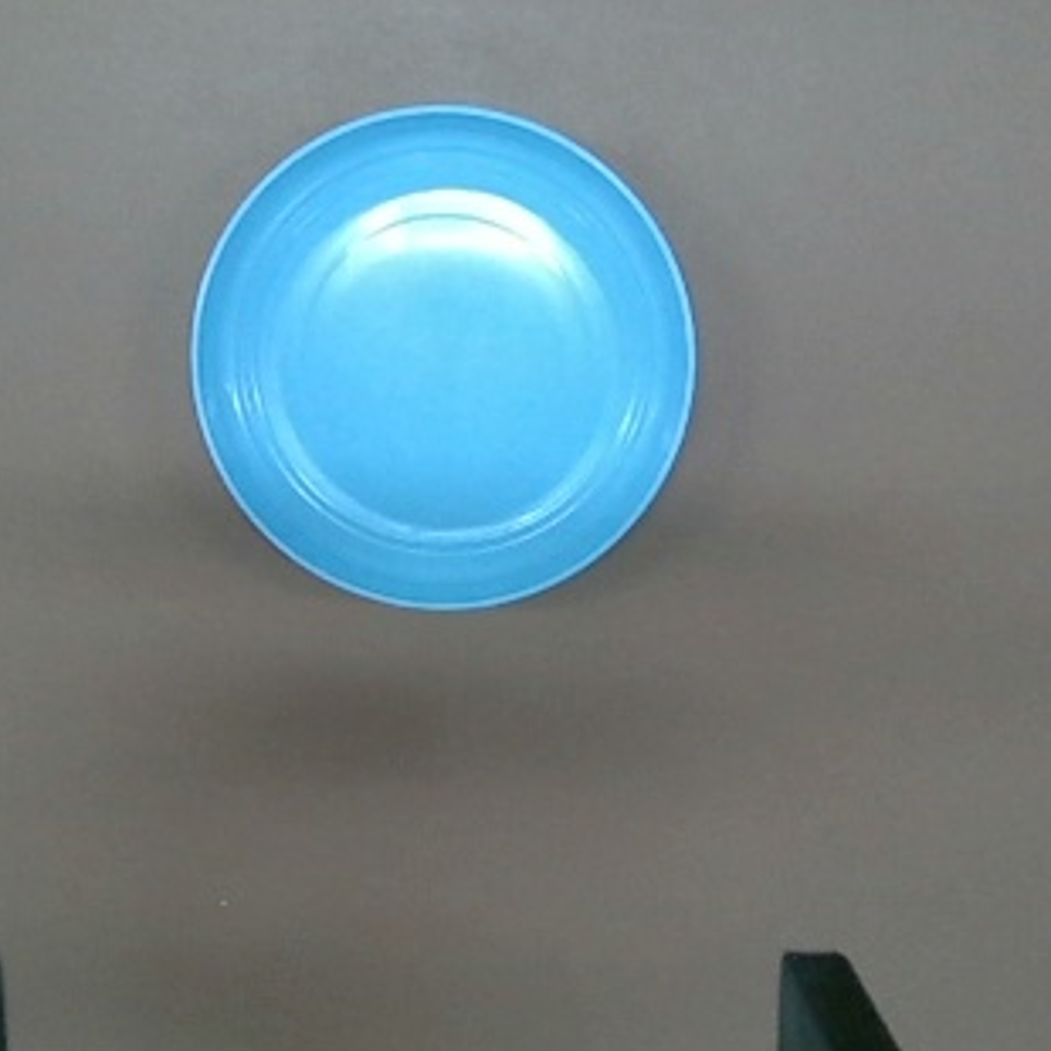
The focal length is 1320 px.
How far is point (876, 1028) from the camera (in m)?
0.13
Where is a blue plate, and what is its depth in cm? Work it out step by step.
Pixel: (442, 354)
Edges: (444, 106), (444, 608)
Size in pixels = 608 - 106 = 502 px
Physical size ≈ 19.8 cm
Depth = focal length · physical size / size in pixels = 1320 · 19.8 / 502 = 52.1 cm
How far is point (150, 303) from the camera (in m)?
0.53
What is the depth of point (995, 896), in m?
0.58
